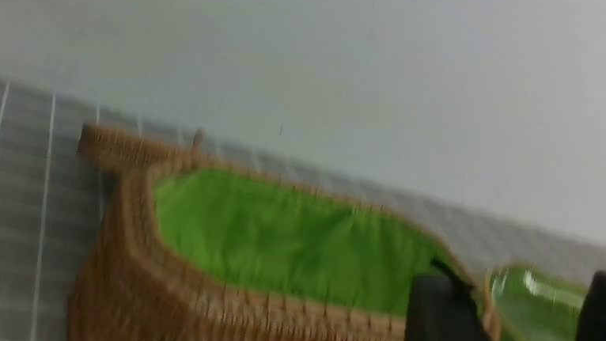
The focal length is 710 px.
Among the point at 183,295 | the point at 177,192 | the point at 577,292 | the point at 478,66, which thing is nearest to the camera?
the point at 183,295

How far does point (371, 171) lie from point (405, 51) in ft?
0.53

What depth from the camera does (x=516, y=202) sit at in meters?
0.98

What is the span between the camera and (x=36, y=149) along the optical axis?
67.0 cm

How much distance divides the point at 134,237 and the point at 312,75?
0.45 meters

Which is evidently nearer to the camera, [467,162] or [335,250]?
[335,250]

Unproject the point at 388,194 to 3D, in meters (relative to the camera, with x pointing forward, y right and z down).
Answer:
(0.912, 0.107, 0.030)

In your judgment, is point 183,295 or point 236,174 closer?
point 183,295

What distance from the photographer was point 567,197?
1.00 meters

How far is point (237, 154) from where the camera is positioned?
2.693 feet

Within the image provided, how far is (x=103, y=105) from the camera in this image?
768 mm

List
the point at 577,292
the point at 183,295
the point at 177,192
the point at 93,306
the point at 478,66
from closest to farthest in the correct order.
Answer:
1. the point at 183,295
2. the point at 93,306
3. the point at 177,192
4. the point at 577,292
5. the point at 478,66

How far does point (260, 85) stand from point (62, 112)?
220mm

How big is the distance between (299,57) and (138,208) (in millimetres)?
409

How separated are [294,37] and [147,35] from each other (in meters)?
0.16

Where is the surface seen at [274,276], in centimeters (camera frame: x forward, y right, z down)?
(54.6, -2.2, 8.1)

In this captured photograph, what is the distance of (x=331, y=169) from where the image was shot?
879 millimetres

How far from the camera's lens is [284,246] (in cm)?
54.2

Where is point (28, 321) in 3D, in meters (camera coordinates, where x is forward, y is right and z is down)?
(0.475, -0.185, 0.102)

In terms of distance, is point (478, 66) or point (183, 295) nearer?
point (183, 295)

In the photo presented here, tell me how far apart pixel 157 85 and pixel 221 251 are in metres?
0.31

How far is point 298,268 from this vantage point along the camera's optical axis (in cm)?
55.3

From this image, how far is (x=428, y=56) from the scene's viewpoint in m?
0.82
